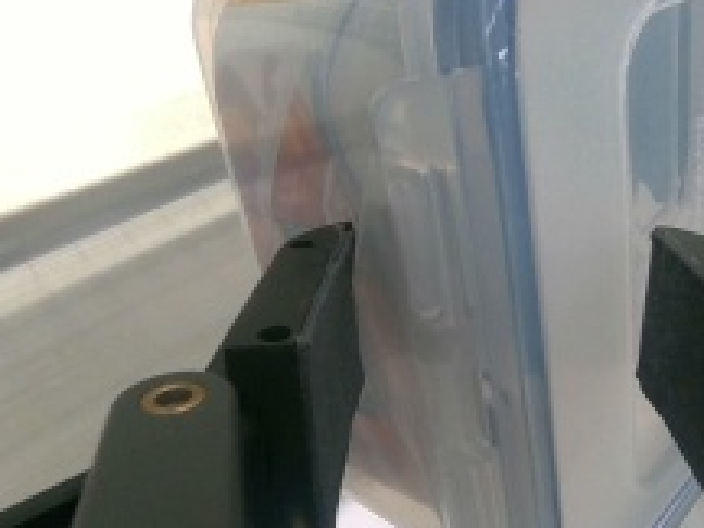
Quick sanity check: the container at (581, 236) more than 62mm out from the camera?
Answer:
Yes
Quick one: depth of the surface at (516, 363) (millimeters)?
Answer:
Close to 102mm.
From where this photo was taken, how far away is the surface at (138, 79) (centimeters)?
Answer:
46.4cm.
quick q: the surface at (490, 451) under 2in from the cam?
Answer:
No
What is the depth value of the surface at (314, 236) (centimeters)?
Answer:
I'd say 11.1cm.
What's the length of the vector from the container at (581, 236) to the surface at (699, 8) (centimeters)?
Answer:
Just about 5.7cm.
